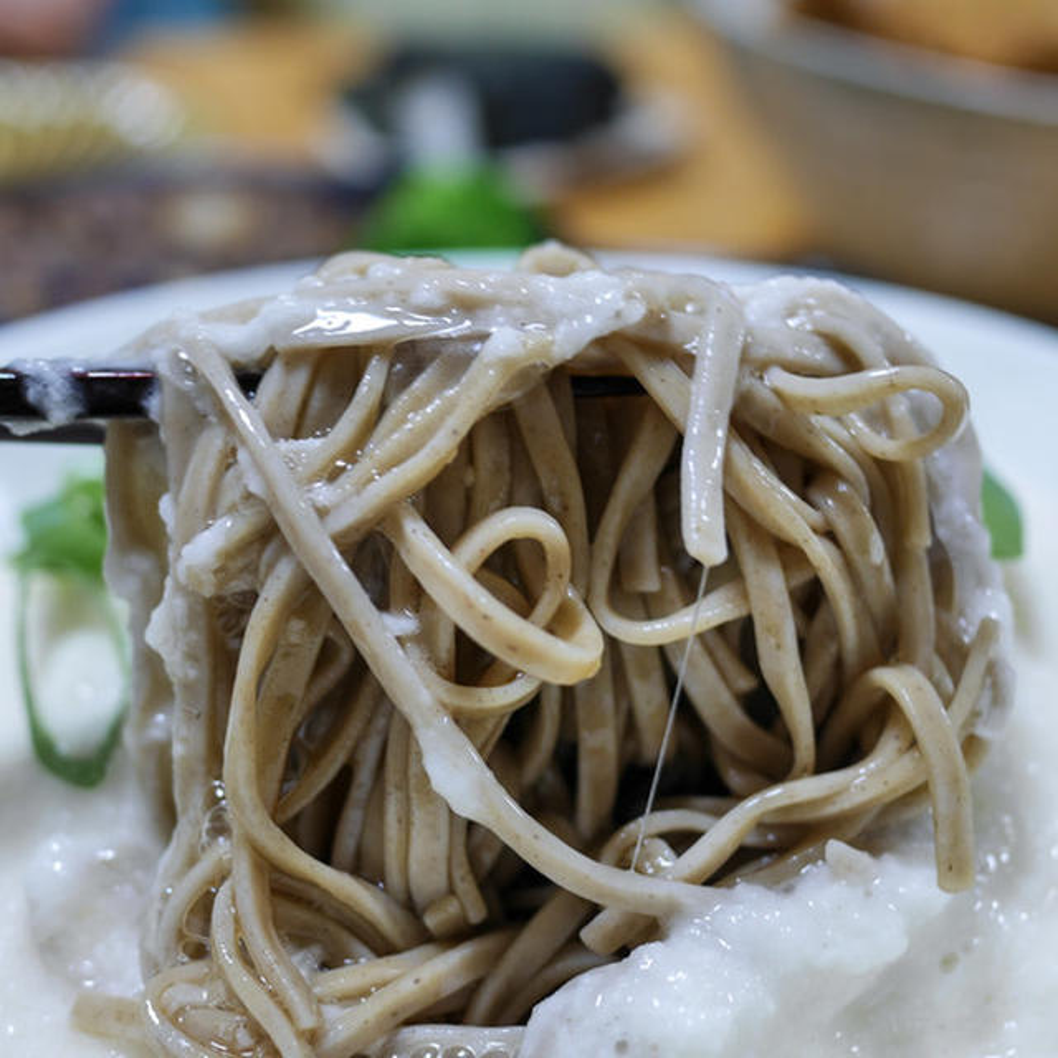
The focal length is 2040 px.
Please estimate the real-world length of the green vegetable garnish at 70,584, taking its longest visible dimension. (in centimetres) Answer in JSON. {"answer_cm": 2.4}
